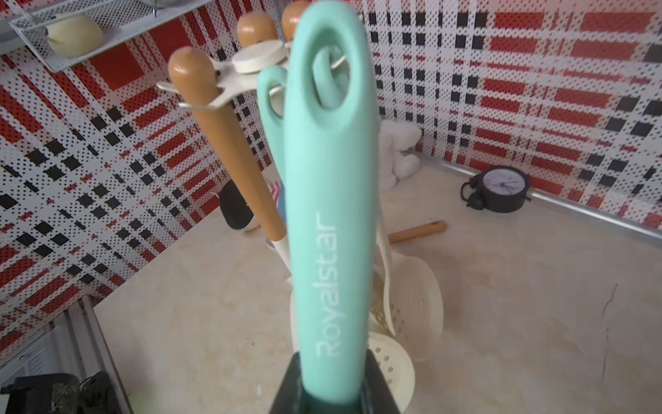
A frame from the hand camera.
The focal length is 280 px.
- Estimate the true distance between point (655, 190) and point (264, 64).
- 65.1 cm
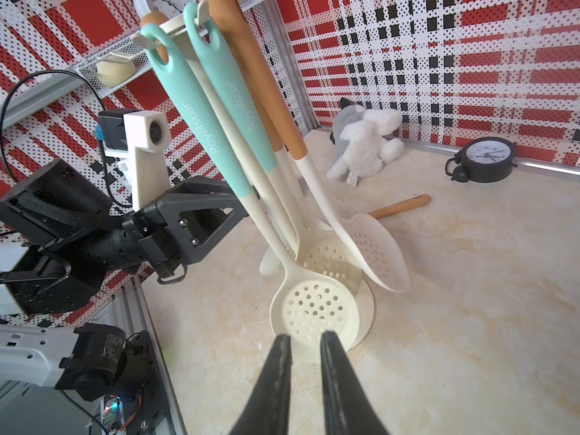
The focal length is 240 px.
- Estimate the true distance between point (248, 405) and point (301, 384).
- 36.9 cm
